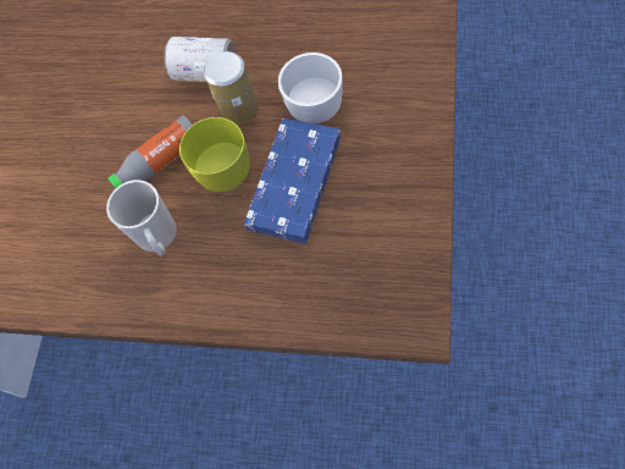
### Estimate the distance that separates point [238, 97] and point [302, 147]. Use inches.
5 inches.

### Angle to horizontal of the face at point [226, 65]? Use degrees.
0 deg.

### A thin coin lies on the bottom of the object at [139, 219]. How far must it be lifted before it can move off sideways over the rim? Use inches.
4 inches.

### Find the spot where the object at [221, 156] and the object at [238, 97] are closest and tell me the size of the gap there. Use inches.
1 inch.

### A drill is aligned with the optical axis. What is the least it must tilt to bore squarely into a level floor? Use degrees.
25 deg.

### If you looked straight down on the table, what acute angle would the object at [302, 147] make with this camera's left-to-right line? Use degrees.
73 deg.

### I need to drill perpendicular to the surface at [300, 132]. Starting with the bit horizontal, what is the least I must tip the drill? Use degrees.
90 deg.

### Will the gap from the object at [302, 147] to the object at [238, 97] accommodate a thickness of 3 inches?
Nope.

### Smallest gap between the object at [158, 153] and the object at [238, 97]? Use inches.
2 inches.

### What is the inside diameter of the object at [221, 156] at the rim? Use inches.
4 inches.

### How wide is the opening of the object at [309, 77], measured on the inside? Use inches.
4 inches.

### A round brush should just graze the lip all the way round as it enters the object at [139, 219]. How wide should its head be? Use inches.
3 inches.

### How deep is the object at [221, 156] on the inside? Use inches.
3 inches.

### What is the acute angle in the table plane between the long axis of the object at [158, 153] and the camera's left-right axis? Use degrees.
39 deg.

